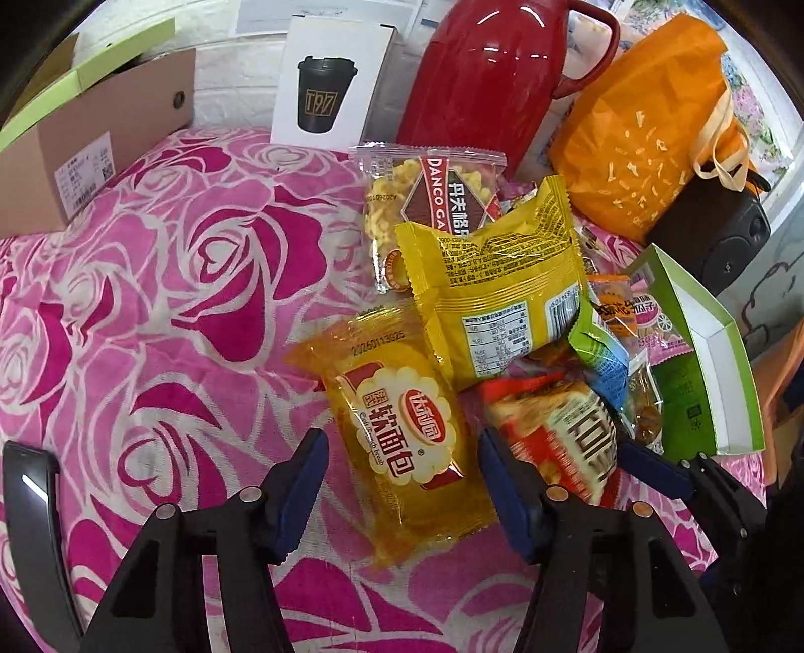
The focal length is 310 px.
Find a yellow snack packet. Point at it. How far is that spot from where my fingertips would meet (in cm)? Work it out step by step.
Where the fingertips would meet: pixel (402, 433), depth: about 13.1 cm
Yellow snack packet: pixel (411, 447), depth: about 10.1 cm
Ahead = object depth - fingertip depth = 10.1 - 13.1 = -3.0 cm
Right of the fingertips: about 0.3 cm
Down from the fingertips: about -0.3 cm
Total distance = sqrt(ahead^2 + right^2 + down^2) = sqrt((-3.0)^2 + 0.3^2 + (-0.3)^2) = 3.0 cm
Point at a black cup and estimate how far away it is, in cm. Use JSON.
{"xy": [325, 103], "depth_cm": 21.7}
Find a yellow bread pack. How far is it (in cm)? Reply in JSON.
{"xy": [495, 293], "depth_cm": 13.3}
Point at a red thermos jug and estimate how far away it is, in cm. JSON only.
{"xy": [473, 100], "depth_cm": 20.2}
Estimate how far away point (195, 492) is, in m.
0.10
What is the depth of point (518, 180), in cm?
36.5
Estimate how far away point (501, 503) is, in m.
0.08
